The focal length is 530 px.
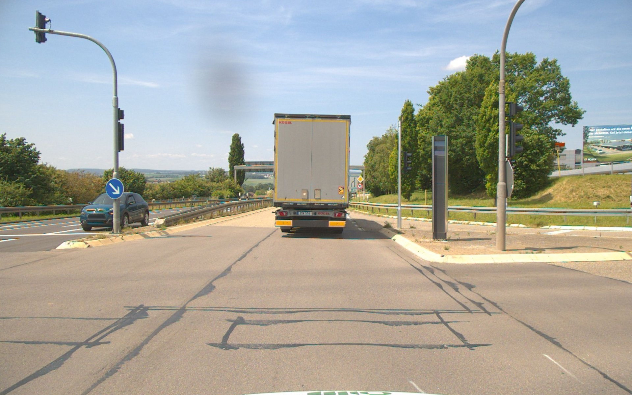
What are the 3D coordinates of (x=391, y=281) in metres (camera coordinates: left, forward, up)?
(-1.22, 9.27, -1.45)

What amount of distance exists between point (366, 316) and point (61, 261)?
25.8ft

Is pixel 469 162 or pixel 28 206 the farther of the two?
pixel 469 162

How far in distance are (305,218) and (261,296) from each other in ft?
34.7

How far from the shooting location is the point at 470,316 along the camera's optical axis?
22.0 ft

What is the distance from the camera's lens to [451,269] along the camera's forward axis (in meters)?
10.9

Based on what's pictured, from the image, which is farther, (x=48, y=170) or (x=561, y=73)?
(x=561, y=73)

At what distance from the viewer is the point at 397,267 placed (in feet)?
35.8

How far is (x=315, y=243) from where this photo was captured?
52.5 feet

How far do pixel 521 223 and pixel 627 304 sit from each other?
64.1 ft

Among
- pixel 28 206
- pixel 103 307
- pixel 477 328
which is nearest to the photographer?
pixel 477 328

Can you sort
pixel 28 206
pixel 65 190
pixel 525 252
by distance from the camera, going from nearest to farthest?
pixel 525 252 → pixel 28 206 → pixel 65 190

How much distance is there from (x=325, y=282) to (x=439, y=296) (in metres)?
2.01

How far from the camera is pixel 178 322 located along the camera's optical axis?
661 cm

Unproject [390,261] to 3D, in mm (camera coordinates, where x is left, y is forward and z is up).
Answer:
(-1542, 11892, -1444)

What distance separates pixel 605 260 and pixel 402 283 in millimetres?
6490

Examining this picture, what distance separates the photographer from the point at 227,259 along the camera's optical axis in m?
11.9

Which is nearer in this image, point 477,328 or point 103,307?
point 477,328

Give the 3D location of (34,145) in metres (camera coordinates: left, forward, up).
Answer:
(21.17, 39.22, 3.44)

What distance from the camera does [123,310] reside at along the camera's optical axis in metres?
6.80

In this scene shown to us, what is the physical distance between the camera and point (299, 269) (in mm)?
10499

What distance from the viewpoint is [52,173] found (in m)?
43.6

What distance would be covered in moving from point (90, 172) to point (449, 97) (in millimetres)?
33053
